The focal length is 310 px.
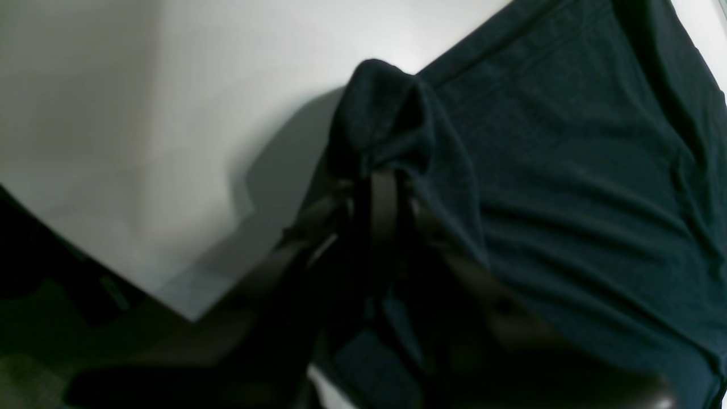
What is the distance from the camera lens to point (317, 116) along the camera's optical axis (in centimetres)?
15.2

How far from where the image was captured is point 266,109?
0.142m

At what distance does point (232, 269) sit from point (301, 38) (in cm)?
11.3

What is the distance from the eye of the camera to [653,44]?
0.847 ft

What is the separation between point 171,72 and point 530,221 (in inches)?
7.90

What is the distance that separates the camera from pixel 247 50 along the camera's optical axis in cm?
13.9

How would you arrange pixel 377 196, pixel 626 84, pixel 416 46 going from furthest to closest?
pixel 626 84, pixel 416 46, pixel 377 196

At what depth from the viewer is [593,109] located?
0.224m

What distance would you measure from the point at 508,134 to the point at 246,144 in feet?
0.483

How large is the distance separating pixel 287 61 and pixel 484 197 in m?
0.125

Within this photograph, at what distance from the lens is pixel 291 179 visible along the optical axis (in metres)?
0.146

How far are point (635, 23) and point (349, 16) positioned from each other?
0.253 m

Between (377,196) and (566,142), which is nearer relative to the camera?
(377,196)

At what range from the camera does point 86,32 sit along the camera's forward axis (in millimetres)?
114

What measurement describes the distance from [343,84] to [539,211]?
0.140 meters

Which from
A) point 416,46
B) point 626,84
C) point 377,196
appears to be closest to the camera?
point 377,196

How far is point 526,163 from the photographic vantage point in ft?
0.625

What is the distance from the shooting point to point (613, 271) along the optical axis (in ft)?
0.722

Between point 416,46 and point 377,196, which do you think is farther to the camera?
point 416,46

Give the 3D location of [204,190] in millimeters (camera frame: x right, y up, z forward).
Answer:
(-69, 7, 130)

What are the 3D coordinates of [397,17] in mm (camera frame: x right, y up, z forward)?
(16, 108, 174)

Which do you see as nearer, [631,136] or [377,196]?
[377,196]

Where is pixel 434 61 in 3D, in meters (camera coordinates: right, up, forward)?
(0.037, 0.084, 0.176)
